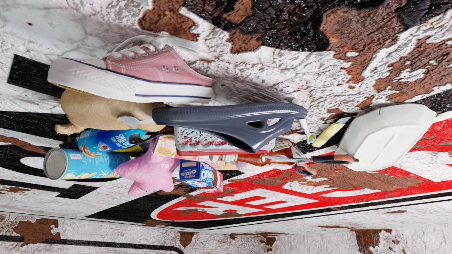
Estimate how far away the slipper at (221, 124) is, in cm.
53.6
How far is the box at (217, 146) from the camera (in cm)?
66.4
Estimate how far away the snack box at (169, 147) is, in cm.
75.0
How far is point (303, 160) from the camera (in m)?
0.700
